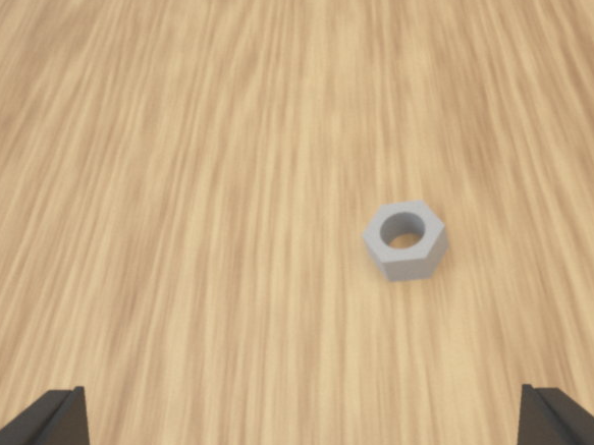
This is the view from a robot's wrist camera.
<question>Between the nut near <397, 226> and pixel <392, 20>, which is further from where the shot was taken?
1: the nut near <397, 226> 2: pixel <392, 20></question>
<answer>2</answer>
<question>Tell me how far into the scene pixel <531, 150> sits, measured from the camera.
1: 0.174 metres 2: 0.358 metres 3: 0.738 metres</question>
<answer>2</answer>
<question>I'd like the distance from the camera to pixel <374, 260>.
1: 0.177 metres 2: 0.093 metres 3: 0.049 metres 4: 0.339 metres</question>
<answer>4</answer>
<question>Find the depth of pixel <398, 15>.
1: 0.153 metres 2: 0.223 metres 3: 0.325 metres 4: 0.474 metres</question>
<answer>4</answer>
